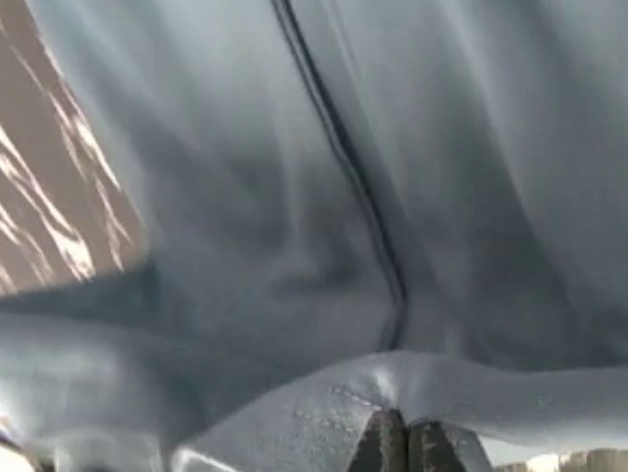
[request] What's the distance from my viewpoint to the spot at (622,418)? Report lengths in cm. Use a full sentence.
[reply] Relative to the camera, the spot at (622,418) sits at a depth of 18.5 cm.
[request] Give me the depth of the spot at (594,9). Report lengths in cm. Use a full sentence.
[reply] From the lens, the spot at (594,9) is about 17.2 cm away.
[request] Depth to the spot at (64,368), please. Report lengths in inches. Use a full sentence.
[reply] Seen from the camera, the spot at (64,368) lies at a depth of 10.2 in.
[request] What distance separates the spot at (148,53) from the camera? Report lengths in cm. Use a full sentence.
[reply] Along the camera's viewing axis, the spot at (148,53) is 28.6 cm out.
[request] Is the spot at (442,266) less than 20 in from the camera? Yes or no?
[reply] Yes.
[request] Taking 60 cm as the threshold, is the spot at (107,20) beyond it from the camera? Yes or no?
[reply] No.
